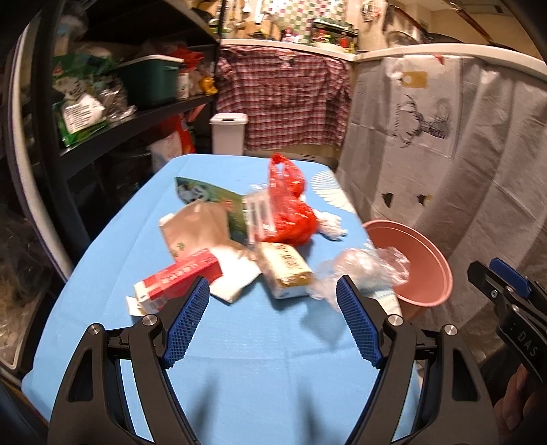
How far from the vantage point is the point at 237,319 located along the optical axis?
211 mm

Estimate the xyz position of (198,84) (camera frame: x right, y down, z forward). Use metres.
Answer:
(-0.435, -0.796, 0.969)

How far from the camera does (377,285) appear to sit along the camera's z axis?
26.3 cm

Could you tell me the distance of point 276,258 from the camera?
0.24 m

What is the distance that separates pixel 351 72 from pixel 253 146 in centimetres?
80.6

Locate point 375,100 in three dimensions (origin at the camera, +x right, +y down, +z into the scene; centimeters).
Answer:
(46.1, -55.0, 75.3)

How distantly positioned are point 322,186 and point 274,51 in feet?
3.32

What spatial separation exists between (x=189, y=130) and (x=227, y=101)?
0.30 m

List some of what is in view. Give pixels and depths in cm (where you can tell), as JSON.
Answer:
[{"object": "brown paper bag", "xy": [195, 229], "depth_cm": 25.9}, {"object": "white napkin", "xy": [236, 274], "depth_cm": 24.8}, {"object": "white crumpled tissue", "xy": [330, 224], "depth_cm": 33.6}, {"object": "red plastic bag", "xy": [291, 212], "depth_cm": 27.2}, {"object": "clear sleeve", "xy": [260, 212]}, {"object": "green printed packet", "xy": [209, 195], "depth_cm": 27.7}]

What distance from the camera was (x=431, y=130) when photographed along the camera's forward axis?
446 millimetres

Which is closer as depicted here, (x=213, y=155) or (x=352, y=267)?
(x=352, y=267)

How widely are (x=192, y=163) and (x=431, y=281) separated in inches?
27.24

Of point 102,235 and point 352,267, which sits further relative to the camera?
point 102,235

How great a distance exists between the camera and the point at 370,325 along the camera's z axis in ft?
0.23

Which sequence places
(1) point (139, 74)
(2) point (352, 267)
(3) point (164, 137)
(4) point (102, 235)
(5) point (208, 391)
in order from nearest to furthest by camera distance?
(5) point (208, 391) → (2) point (352, 267) → (4) point (102, 235) → (1) point (139, 74) → (3) point (164, 137)

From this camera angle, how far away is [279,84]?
1.06 metres

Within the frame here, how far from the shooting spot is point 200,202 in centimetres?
25.1

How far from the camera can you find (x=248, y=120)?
3.870 feet
